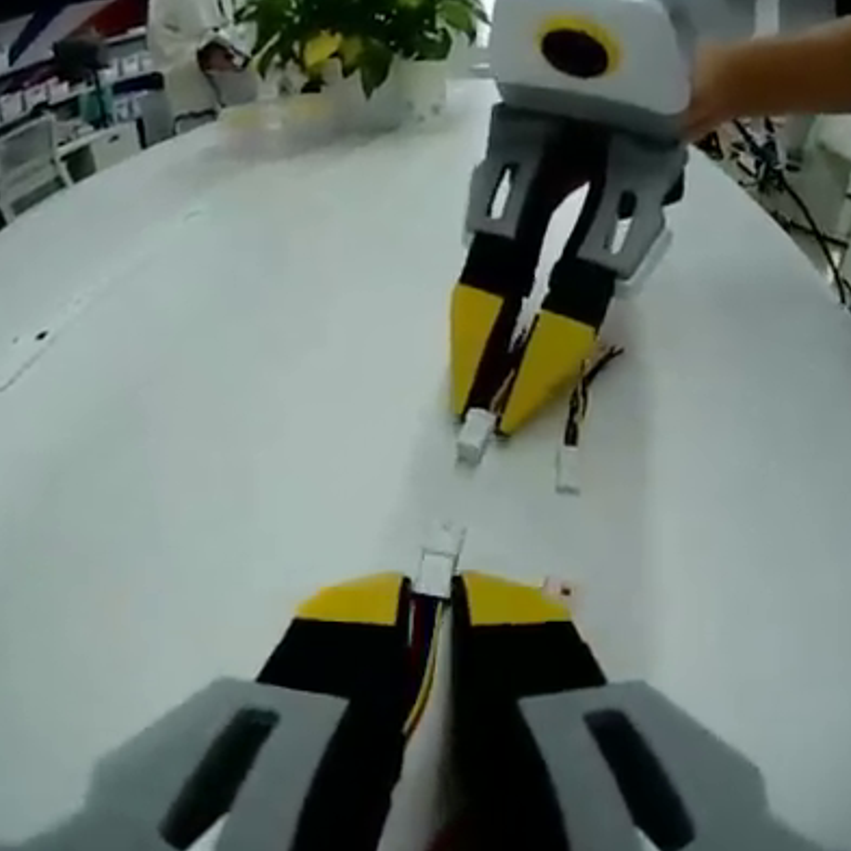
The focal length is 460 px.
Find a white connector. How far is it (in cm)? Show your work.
Location: (473, 440)
Endpoints: (465, 464), (483, 410)
Size in the image = √((483 − 465)² + (464 − 410)²) = 57 px
True size ≈ 2.1 cm
Depth = focal length × true size ÷ size in the image = 460 × 2.1 ÷ 57 = 16.9 cm
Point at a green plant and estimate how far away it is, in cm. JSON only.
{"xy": [319, 9], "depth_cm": 47.2}
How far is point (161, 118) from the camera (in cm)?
335.0
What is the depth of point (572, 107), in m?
0.153
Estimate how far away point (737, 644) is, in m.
0.101
